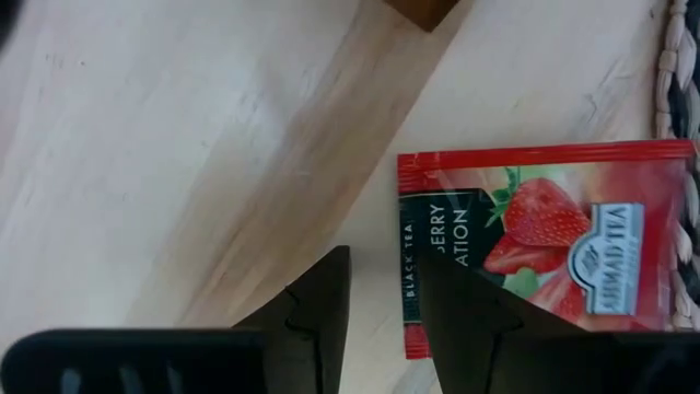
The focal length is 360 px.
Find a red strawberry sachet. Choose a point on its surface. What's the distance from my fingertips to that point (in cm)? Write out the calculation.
Where the fingertips would meet: at (384, 262), depth ≈ 11.0 cm
Red strawberry sachet: at (550, 217), depth ≈ 8.7 cm
Ahead = object depth - fingertip depth = 8.7 - 11.0 = -2.3 cm
Right of the fingertips ≈ 3.9 cm
Down from the fingertips ≈ -1.5 cm
Total distance = sqrt(ahead^2 + right^2 + down^2) = sqrt((-2.3)^2 + 3.9^2 + (-1.5)^2) = 4.8 cm
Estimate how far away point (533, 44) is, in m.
0.08
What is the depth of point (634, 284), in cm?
8.9
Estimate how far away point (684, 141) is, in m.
0.08
